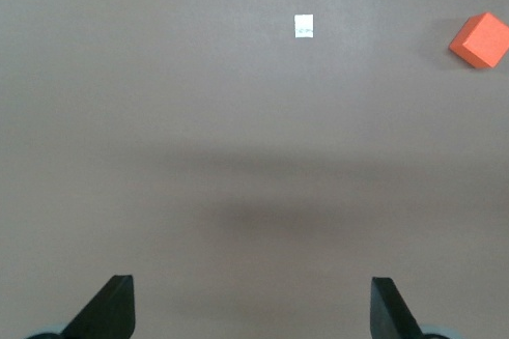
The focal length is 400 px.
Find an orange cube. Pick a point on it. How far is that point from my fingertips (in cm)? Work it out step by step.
Where the fingertips would meet: at (253, 286), depth ≈ 16.4 cm
Orange cube: at (484, 38), depth ≈ 48.6 cm
Forward = object depth - fingertip depth = 48.6 - 16.4 = 32.2 cm
Right of the fingertips ≈ 26.1 cm
Down from the fingertips ≈ -17.8 cm
Distance = √(forward² + right² + down²) = √(32.2² + 26.1² + (-17.8)²) = 45.1 cm
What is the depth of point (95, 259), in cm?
60.1
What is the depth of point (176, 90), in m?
0.56
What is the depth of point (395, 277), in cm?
58.8
